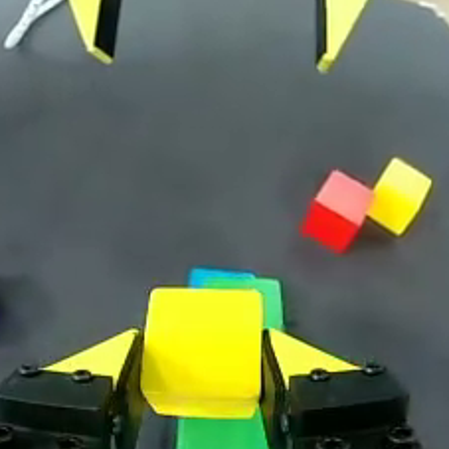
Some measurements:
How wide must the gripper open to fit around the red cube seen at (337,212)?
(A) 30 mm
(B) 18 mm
(A) 30 mm

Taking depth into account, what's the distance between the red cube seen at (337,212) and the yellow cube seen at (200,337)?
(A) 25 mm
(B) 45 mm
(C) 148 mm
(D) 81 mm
(C) 148 mm

